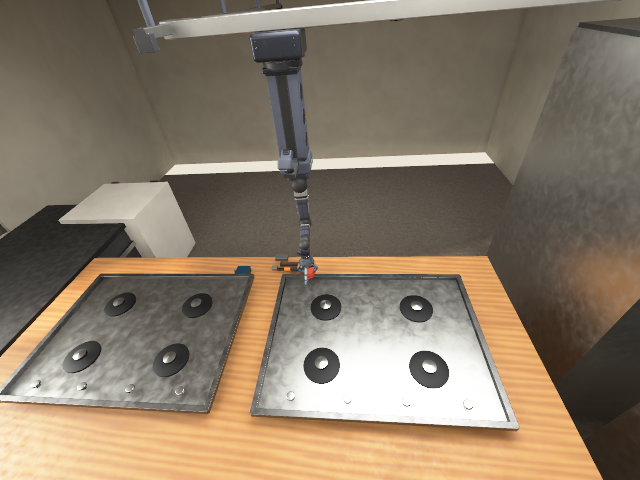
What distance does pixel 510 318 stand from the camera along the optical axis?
1.804m

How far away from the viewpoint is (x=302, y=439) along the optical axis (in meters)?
1.398

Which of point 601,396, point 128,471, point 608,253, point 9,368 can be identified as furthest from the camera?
point 601,396

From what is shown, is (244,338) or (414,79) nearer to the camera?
(244,338)

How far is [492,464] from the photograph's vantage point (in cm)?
127.2

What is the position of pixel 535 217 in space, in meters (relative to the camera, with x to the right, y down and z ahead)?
(1.523, -0.159, 2.086)

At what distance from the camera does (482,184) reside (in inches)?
183.65

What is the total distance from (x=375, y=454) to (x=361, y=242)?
2676 mm

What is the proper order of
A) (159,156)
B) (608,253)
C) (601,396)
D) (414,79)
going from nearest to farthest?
1. (608,253)
2. (601,396)
3. (414,79)
4. (159,156)

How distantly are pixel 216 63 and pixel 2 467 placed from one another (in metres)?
5.321

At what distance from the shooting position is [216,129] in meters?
5.617

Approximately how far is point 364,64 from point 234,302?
14.571ft

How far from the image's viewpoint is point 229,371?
1683 mm

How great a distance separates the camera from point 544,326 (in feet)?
6.562

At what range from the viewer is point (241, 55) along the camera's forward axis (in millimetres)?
4792

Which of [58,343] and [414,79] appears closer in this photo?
[58,343]

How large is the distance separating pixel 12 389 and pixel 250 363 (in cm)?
132.1

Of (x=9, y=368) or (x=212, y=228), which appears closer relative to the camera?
(x=9, y=368)

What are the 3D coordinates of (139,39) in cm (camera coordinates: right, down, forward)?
(-70.7, -78.5, 115.5)

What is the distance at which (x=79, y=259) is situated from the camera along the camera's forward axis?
256.6 centimetres

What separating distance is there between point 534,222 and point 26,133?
512.9 cm

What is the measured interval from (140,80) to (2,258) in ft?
12.712

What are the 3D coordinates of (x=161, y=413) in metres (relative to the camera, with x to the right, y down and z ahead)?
(-0.825, 0.903, 1.536)
